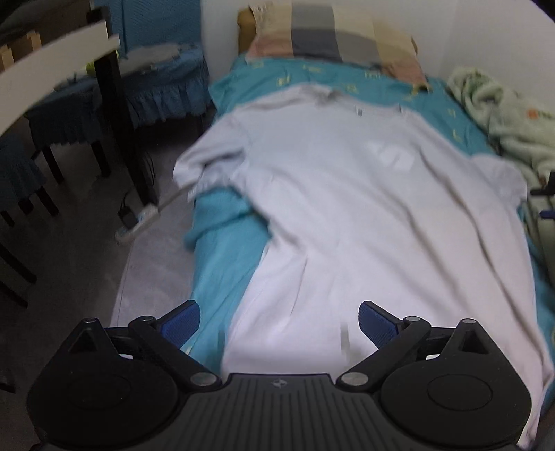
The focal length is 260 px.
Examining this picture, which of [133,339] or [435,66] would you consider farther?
[435,66]

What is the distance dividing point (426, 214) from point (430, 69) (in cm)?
141.5

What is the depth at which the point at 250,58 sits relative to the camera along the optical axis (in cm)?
72.7

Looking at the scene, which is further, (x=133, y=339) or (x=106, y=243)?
(x=106, y=243)

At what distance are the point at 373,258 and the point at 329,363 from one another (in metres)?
0.121

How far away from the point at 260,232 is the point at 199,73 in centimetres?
79.7

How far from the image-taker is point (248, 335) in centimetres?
21.0

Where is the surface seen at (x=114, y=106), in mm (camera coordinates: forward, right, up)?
(516, -442, 360)

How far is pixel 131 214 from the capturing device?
28.86 inches

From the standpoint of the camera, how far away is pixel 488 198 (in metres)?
0.333

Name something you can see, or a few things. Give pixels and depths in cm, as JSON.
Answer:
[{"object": "white T-shirt", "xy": [364, 215], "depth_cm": 30.0}]

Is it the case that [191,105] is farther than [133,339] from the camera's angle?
Yes

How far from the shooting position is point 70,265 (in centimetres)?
69.1

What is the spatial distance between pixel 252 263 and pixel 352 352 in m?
0.140

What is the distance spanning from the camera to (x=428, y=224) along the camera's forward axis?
302mm

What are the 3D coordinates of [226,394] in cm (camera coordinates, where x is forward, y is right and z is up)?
(5.4, -1.3, -3.7)

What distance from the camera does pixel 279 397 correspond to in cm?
5.3

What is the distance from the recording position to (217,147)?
0.428m
